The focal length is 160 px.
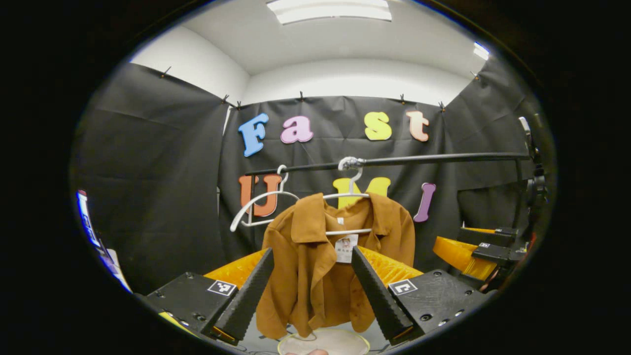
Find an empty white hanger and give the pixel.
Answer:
(254, 209)

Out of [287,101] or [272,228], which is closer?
[272,228]

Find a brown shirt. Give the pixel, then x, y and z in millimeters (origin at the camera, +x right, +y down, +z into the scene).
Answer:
(315, 276), at (2, 209, 251)

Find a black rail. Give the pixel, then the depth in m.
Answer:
[419,159], 0.233 m

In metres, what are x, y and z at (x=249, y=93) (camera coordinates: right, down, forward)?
(-0.947, -1.418, 1.822)

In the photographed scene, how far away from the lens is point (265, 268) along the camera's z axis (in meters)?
0.109

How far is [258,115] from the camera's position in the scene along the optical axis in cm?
102.8

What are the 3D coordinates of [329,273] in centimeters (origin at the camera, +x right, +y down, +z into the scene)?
(3.5, 25.0, 31.1)

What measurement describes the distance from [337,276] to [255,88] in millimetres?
2494

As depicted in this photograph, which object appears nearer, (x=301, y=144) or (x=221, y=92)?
(x=301, y=144)

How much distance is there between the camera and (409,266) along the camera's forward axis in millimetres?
275

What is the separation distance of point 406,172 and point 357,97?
0.621m

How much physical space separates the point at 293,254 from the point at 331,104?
3.239ft

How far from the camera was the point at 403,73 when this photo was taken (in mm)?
1271

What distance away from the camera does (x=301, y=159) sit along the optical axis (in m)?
0.895

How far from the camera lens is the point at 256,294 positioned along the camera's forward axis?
0.251 feet

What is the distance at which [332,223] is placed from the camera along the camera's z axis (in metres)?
0.315

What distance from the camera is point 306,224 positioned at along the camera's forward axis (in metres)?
0.277

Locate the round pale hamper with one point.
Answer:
(323,342)

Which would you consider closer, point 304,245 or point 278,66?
point 304,245

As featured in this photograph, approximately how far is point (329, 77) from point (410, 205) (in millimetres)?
1863
